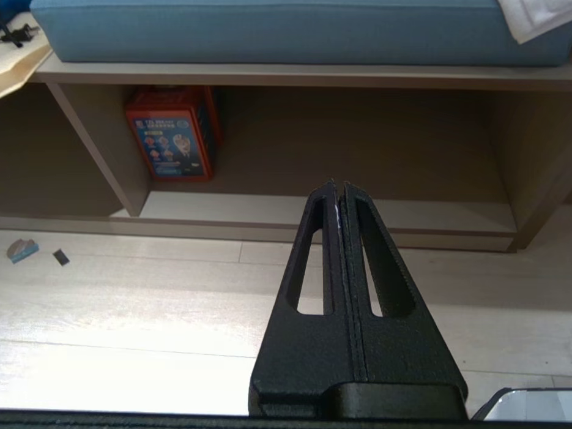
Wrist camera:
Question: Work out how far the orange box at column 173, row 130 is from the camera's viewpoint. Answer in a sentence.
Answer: From the lens, the orange box at column 173, row 130 is about 779 mm away.

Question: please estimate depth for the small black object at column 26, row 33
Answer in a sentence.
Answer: The range from the camera to the small black object at column 26, row 33 is 598 mm.

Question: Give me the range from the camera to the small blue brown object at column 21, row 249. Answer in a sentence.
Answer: In this image, the depth of the small blue brown object at column 21, row 249 is roughly 881 mm.

